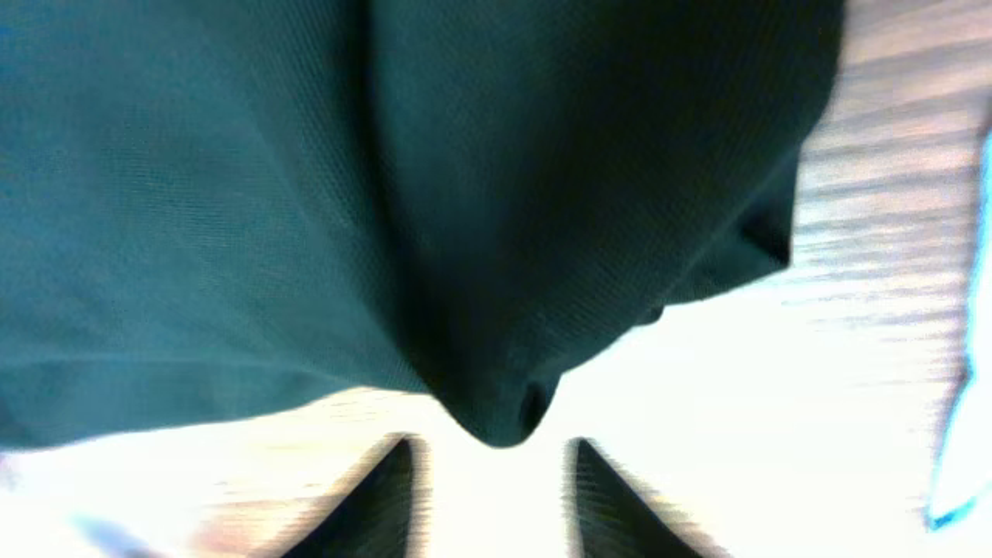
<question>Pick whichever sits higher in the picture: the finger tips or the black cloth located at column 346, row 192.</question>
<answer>the black cloth located at column 346, row 192</answer>
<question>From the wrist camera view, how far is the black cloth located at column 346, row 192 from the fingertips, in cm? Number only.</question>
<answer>7.0</answer>
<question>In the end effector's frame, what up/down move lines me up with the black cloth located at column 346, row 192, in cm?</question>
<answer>3.9 up</answer>
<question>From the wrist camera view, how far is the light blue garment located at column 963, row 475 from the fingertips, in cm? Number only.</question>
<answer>16.1</answer>
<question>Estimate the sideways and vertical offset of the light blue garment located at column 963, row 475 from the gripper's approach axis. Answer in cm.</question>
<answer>14.7 to the right, then 4.9 down</answer>
